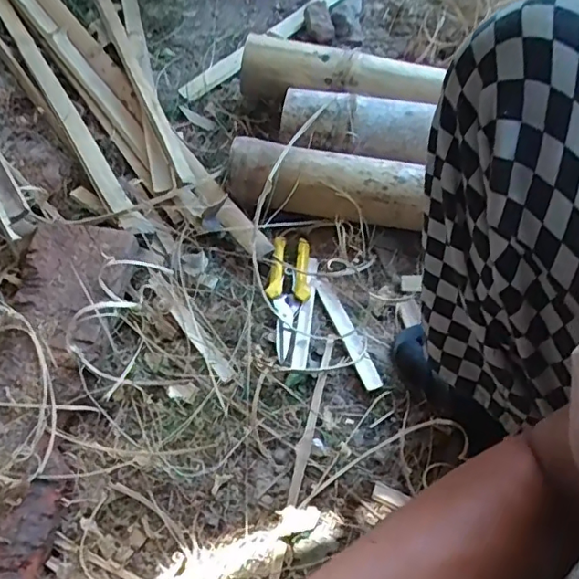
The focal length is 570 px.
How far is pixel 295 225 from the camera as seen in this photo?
753 mm

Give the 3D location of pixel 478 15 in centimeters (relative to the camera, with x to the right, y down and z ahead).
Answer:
(28.3, -41.0, 84.7)

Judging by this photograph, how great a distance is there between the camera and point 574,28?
0.367 metres

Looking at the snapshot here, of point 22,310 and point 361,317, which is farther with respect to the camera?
point 361,317

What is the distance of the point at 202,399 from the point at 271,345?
0.354ft

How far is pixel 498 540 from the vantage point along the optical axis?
31.1 centimetres

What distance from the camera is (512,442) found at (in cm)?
36.4

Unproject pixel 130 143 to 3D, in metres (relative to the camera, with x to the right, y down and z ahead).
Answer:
(-0.221, -0.202, 0.786)

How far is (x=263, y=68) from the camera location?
80.2cm

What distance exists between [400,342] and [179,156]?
1.203 ft

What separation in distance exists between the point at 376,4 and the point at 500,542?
90.3 cm

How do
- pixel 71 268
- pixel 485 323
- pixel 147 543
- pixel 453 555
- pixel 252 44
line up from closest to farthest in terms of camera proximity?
pixel 453 555 → pixel 485 323 → pixel 147 543 → pixel 71 268 → pixel 252 44

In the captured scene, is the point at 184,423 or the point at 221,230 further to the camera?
the point at 221,230

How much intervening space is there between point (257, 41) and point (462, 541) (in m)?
0.695

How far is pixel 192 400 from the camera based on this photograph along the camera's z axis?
622 mm

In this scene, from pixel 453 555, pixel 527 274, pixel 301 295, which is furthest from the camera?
pixel 301 295

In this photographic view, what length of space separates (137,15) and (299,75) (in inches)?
12.08

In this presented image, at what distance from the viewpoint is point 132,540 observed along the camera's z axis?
566 millimetres

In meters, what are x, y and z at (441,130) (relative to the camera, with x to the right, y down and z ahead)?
(0.113, -0.118, 0.420)

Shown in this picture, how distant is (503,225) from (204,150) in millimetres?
531

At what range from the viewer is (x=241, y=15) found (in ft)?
3.201

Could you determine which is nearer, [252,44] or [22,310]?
[22,310]

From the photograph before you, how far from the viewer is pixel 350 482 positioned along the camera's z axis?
61.1cm
